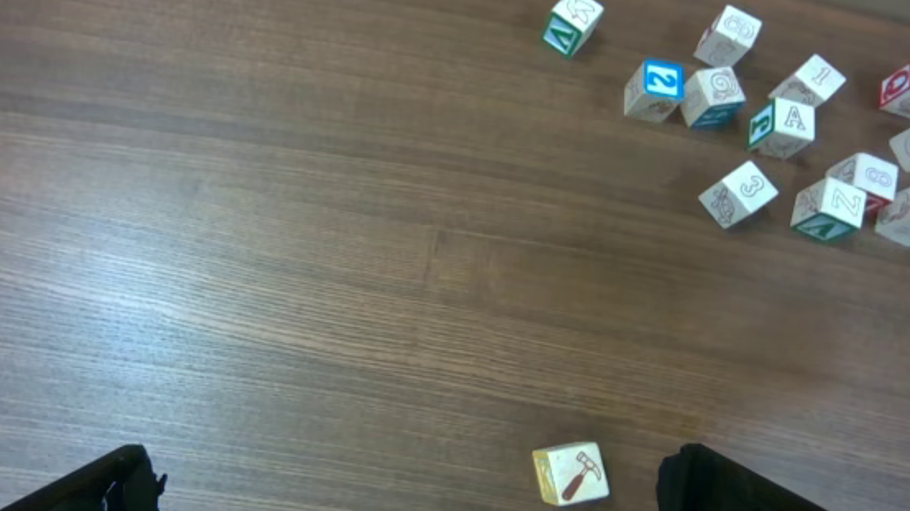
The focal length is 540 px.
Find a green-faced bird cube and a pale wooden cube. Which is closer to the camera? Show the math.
Green-faced bird cube: pixel (830, 202), depth ≈ 36.5 cm
Pale wooden cube: pixel (570, 467), depth ≈ 29.8 cm
Comparison: 29.8 < 36.5
Closer: pale wooden cube
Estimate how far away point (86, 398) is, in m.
0.312
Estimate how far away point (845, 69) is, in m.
0.440
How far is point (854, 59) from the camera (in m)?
0.444
